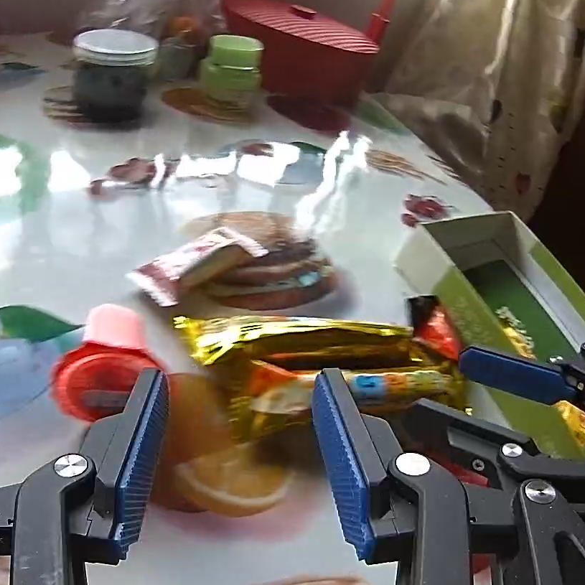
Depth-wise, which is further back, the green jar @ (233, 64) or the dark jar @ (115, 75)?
the green jar
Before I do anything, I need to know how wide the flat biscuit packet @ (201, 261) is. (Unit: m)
0.023 meters
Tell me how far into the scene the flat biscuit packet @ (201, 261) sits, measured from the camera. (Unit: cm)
22.9 centimeters
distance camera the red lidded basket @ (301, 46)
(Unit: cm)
43.0 centimeters
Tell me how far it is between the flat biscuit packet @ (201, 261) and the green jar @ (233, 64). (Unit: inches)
9.5 inches
